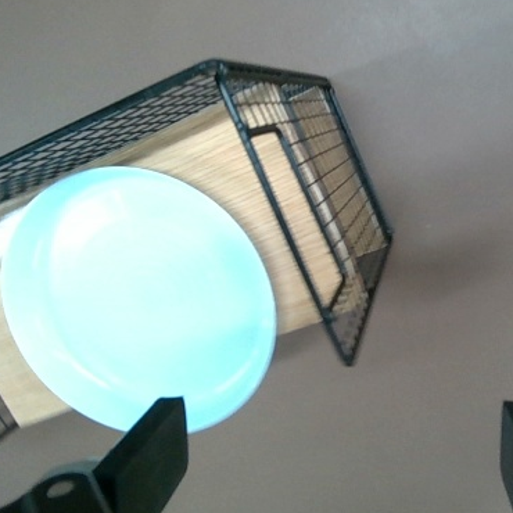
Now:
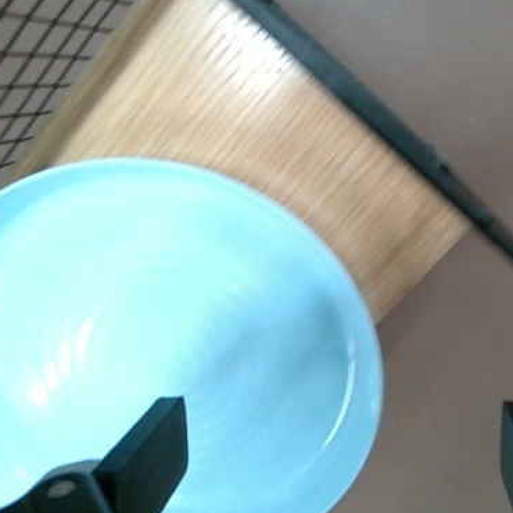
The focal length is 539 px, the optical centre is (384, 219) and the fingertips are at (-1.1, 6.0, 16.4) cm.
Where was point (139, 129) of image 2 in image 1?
[199, 163]
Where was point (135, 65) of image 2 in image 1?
[214, 130]
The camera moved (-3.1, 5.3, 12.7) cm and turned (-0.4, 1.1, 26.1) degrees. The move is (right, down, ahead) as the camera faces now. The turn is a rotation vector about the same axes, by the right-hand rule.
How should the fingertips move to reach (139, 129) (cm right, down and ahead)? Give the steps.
In image 1: (199, 163)
Lens distortion: small
Corrected for the turn = (199, 163) rotated by (0.4, -1.1, -26.1) degrees = (181, 249)
Shift in y = 249 − 129 = 120 px
Pixels from centre = 249 − 219 = 30 px
Depth = (focal length × move down − pixels from centre × move ahead) / shift = (539 × 5.3 − 30 × 12.7) / 120 = (2856.7 − 381) / 120 = 2475.7 / 120 = 20.6 cm
Right of the camera = (x − centre x) × depth / focal length = (139 − 384) × 20.6 / 539 = -9.4 cm
Down from the camera = (y − centre y) × depth / focal length = (129 − 219) × 20.6 / 539 = -3.4 cm
Offset = (right, down, depth) − fingertips = (-9.4, -3.4, 20.6) − (-1.1, 6.0, 16.4) = (-8.3, -9.4, 4.2) cm
Between the fingers? no
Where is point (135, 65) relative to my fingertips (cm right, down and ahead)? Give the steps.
In image 1: (214, 130)
Lens distortion: small
Corrected for the turn = (214, 130) rotated by (0.4, -1.1, -26.1) degrees = (180, 213)
Shift in y = 213 − 65 = 148 px
Pixels from centre = 213 − 219 = -6 px
Depth = (focal length × move down − pixels from centre × move ahead) / shift = (539 × 5.3 − (-6) × 12.7) / 148 = (2856.7 − (-76.2)) / 148 = 2932.9 / 148 = 19.8 cm
Right of the camera = (x − centre x) × depth / focal length = (135 − 384) × 19.8 / 539 = -9.1 cm
Down from the camera = (y − centre y) × depth / focal length = (65 − 219) × 19.8 / 539 = -5.7 cm
Offset = (right, down, depth) − fingertips = (-9.1, -5.7, 19.8) − (-1.1, 6.0, 16.4) = (-8.0, -11.7, 3.4) cm
Between the fingers? no
